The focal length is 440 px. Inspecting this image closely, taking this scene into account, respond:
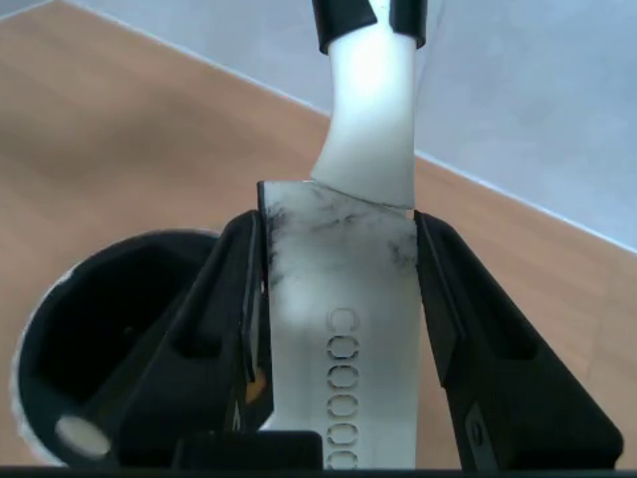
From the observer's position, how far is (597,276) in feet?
1.80

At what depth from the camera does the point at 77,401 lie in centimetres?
20.3

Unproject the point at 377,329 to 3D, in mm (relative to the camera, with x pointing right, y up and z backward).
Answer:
(17, -26, -123)

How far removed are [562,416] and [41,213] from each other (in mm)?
601

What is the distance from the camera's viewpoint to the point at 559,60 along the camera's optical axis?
486 mm

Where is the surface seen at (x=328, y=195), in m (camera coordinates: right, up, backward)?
(0.003, 0.012, -0.120)

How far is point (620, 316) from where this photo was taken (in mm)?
512

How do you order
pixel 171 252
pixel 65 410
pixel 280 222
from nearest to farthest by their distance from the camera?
pixel 280 222, pixel 65 410, pixel 171 252

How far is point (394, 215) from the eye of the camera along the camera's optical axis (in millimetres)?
121

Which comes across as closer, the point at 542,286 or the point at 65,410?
the point at 65,410

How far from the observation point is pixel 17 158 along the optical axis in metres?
0.59

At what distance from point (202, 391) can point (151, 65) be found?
33.00 inches

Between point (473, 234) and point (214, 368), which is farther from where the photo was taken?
point (473, 234)

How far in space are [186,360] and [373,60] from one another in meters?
0.09

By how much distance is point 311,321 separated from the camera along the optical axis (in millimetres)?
122

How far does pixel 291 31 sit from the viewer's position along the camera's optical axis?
649 mm

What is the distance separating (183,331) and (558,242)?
1.964 feet

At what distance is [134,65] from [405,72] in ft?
2.60

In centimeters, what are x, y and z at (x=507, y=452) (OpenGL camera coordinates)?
(2.9, -3.3, -6.7)

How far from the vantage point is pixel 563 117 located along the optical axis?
1.719 feet

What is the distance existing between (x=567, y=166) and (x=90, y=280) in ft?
1.83

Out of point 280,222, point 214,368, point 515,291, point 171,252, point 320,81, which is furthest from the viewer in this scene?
point 320,81
